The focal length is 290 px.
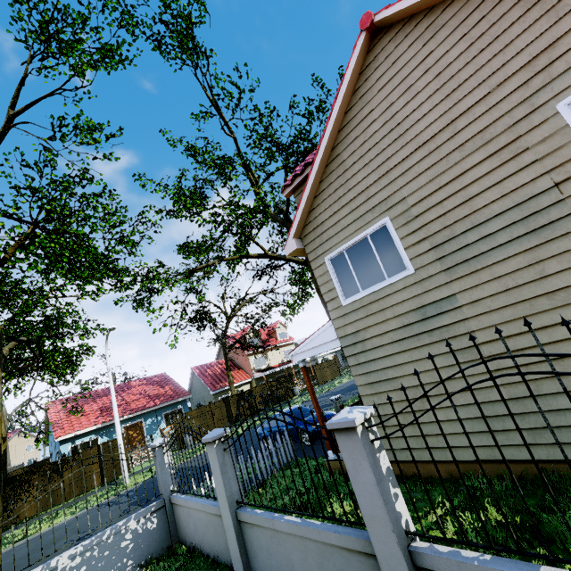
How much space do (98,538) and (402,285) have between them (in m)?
8.69

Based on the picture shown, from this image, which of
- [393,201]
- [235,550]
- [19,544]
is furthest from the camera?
[19,544]

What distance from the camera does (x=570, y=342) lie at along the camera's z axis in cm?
443

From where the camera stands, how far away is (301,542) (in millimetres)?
3998

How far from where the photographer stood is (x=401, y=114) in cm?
610

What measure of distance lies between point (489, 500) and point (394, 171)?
20.2 ft

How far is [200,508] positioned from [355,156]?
8687 millimetres

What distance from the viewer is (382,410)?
6.72 metres

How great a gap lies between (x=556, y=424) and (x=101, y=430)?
28.6 m

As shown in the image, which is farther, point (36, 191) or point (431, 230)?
point (36, 191)

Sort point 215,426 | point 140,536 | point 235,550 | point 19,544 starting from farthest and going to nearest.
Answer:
1. point 215,426
2. point 19,544
3. point 140,536
4. point 235,550

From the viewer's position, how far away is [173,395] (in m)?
27.7

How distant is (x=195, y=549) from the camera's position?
6395mm

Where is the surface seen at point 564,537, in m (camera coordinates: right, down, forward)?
(3.49, 3.16, 3.57)

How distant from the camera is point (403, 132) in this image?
6.10 m

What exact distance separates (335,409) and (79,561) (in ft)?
39.7

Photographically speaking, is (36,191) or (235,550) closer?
(235,550)

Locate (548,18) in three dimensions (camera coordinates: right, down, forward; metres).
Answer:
(4.09, -4.16, 4.45)

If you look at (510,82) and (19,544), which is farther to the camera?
(19,544)

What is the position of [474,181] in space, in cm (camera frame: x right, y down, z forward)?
(346, -191, 524)

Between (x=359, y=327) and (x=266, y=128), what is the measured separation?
16.6 meters

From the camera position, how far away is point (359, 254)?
7047mm

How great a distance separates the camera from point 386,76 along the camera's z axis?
6301 millimetres
